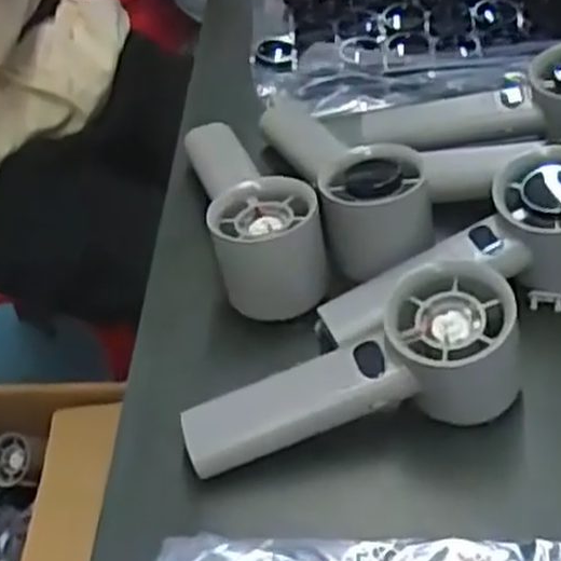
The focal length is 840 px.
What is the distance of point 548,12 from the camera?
62.0 cm

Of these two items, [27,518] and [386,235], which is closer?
[386,235]

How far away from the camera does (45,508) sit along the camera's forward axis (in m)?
0.946

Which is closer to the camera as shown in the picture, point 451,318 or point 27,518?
point 451,318

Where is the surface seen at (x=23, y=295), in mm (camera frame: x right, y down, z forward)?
(-272, 15, 887)

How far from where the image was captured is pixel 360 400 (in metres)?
0.379

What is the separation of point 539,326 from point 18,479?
67.4cm

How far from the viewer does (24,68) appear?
0.820 metres

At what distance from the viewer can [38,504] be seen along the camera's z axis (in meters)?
0.949

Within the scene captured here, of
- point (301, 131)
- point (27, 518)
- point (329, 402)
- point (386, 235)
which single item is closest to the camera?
point (329, 402)

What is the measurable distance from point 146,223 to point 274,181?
438 mm

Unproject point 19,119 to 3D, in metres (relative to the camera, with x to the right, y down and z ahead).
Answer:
(-0.262, -0.163, 0.833)

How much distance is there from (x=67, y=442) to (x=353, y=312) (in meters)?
0.621

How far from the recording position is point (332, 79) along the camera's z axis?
0.568 metres

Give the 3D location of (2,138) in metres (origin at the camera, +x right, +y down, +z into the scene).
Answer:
(-0.279, -0.143, 0.833)

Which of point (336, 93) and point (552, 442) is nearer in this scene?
point (552, 442)

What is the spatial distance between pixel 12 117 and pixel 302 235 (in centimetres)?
52.3

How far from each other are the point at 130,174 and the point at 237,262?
1.550ft

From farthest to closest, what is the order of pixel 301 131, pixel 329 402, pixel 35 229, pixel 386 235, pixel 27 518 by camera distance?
pixel 27 518 → pixel 35 229 → pixel 301 131 → pixel 386 235 → pixel 329 402

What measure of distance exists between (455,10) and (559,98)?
0.163 metres

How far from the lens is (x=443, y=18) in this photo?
1.992 ft

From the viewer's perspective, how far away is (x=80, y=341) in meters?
1.377

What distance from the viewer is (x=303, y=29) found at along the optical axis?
62.6 cm
